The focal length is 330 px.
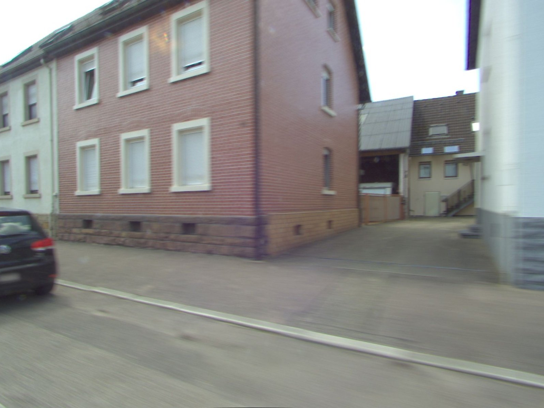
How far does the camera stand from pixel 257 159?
26.6ft

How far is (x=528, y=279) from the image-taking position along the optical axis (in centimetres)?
553

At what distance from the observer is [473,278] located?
641cm

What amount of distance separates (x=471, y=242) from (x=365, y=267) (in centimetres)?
546

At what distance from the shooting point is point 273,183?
8871 mm

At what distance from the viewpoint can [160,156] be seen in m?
9.61

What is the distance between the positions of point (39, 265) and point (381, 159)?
23559 mm

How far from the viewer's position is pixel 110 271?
679cm

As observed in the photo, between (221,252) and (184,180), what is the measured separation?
240 cm

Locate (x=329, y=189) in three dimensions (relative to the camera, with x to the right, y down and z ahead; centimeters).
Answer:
(227, -55, 1338)

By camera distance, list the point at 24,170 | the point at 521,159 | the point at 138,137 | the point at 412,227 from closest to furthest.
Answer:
the point at 521,159, the point at 138,137, the point at 24,170, the point at 412,227

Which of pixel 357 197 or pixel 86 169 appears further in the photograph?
pixel 357 197

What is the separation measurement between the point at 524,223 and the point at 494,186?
3652mm

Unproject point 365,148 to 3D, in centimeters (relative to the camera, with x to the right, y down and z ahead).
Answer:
(607, -346, 2235)

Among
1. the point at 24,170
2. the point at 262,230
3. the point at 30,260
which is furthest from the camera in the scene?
the point at 24,170

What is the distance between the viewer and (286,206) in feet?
31.5

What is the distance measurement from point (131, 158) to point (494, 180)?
404 inches

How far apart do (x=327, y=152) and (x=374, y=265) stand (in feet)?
21.1

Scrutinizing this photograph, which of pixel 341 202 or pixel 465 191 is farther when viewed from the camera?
pixel 465 191

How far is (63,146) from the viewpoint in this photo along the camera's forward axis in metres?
12.2

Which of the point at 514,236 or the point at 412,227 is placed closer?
the point at 514,236

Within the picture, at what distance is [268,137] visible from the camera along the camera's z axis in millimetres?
8764

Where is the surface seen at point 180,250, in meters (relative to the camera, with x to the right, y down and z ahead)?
(-2.57, 1.24, 9.16)
